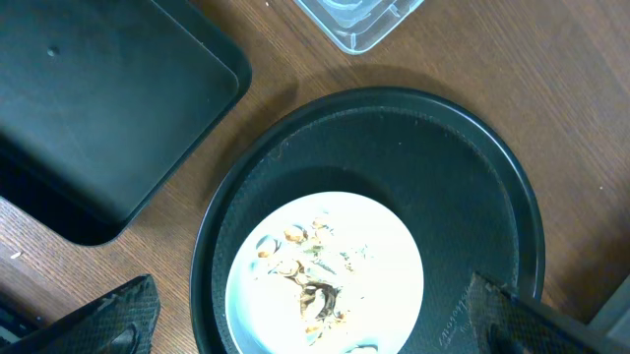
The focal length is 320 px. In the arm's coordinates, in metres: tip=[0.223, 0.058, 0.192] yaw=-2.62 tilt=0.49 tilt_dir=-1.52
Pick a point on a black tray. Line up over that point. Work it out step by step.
Black tray: at (125, 75)
Going straight down, the gripper lands at: (262, 208)
Error right in the picture ~ -0.113 m
Error up in the picture ~ 0.111 m
Picture right, in the arm's axes = (cos(yaw), sin(yaw)) = (cos(-2.62), sin(-2.62)) = (-0.867, -0.498)
Picture up, in the arm's axes = (-sin(yaw), cos(yaw)) = (0.498, -0.867)
Move = error right * picture right + error up * picture up = -0.113 * (-0.867, -0.498) + 0.111 * (0.498, -0.867) = (0.153, -0.040) m
Target = tip + move = (0.223, 0.058) + (0.153, -0.040) = (0.376, 0.018) m
Distance to move = sqrt(0.153**2 + (-0.040)**2) = 0.158 m
Lined up before the move (within 0.02 m)? 0.158 >= 0.02, so no
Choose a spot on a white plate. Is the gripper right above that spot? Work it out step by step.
White plate: at (261, 306)
Going straight down, the gripper lands at: (262, 208)
Error right in the picture ~ -0.001 m
Error up in the picture ~ -0.092 m
Picture right, in the arm's axes = (cos(yaw), sin(yaw)) = (cos(-2.62), sin(-2.62)) = (-0.867, -0.498)
Picture up, in the arm's axes = (-sin(yaw), cos(yaw)) = (0.498, -0.867)
Move = error right * picture right + error up * picture up = -0.001 * (-0.867, -0.498) + (-0.092) * (0.498, -0.867) = (-0.045, 0.080) m
Target = tip + move = (0.223, 0.058) + (-0.045, 0.080) = (0.178, 0.138) m
Distance to move = sqrt((-0.045)**2 + 0.080**2) = 0.092 m
Lined up (within 0.02 m)? 0.092 >= 0.02, so no
